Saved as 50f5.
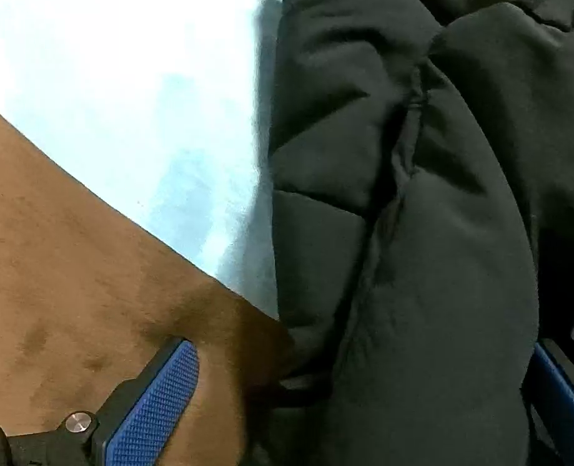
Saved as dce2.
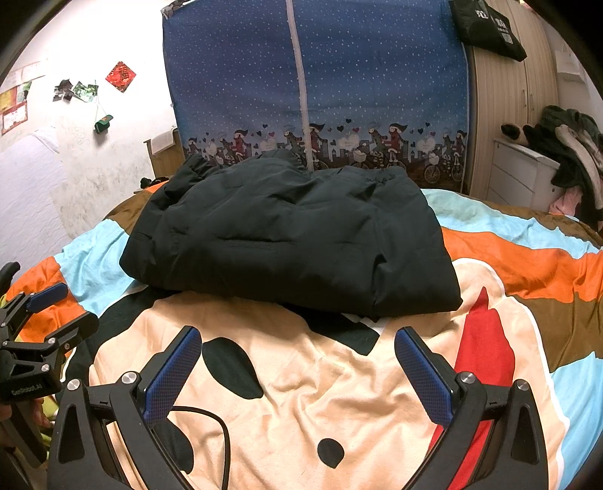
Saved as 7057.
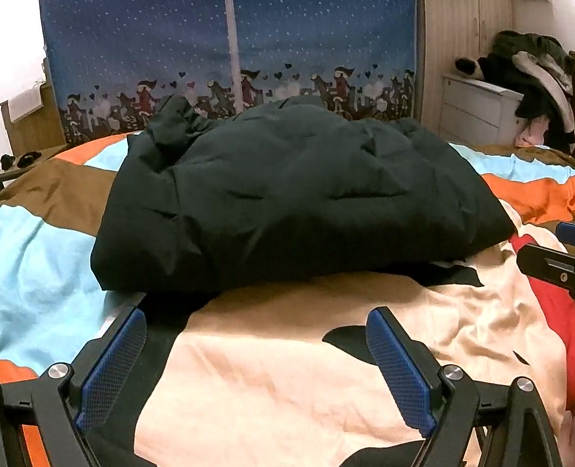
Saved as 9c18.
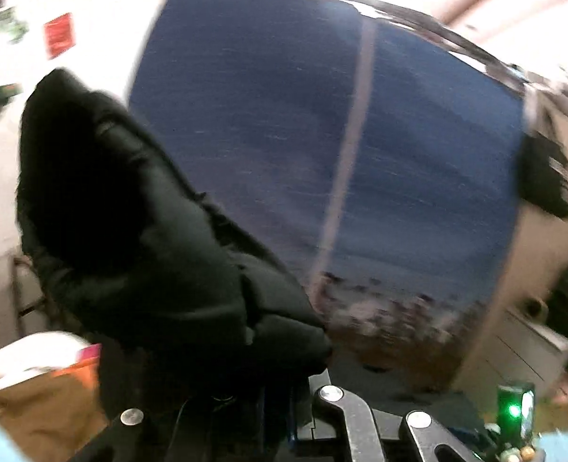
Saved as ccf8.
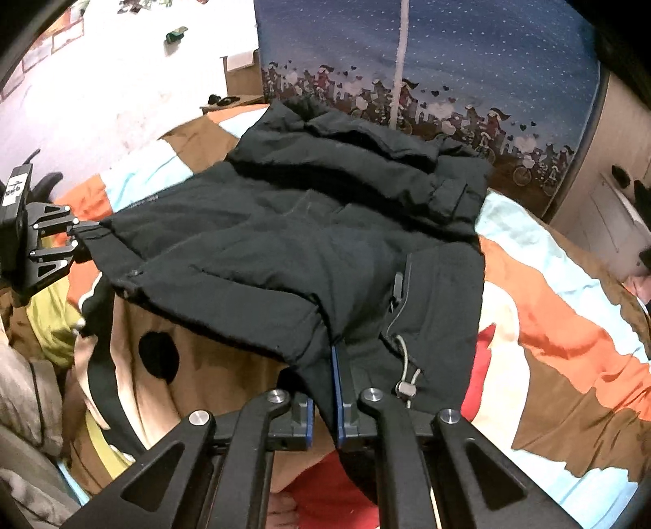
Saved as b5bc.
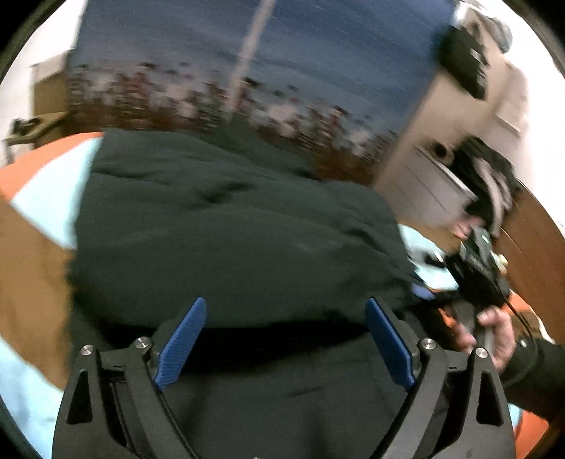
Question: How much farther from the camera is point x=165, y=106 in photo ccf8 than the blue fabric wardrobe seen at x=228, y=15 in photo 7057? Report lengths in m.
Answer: 0.620 meters.

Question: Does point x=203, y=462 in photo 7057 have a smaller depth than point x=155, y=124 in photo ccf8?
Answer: Yep.

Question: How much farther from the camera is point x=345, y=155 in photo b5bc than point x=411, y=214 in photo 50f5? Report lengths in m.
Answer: 0.812 meters.

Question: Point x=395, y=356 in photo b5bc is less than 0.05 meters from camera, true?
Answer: Nope.

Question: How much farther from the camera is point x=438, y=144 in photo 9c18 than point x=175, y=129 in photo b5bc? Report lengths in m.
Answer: 0.230 meters.

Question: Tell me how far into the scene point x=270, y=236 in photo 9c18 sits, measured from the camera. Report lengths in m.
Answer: 0.879 meters.

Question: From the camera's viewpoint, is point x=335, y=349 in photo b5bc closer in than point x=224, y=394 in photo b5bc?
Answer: Nope.

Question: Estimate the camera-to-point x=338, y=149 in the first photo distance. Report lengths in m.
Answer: 0.109 meters.

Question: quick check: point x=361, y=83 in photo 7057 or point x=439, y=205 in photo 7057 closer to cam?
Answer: Point x=439, y=205 in photo 7057.

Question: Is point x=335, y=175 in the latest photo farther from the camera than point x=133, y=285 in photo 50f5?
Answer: Yep.

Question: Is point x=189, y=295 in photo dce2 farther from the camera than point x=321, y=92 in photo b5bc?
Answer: Nope.

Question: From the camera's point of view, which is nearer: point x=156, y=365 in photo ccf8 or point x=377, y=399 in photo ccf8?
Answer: Point x=377, y=399 in photo ccf8.

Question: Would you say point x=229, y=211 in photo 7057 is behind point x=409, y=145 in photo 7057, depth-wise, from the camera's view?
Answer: Nope.

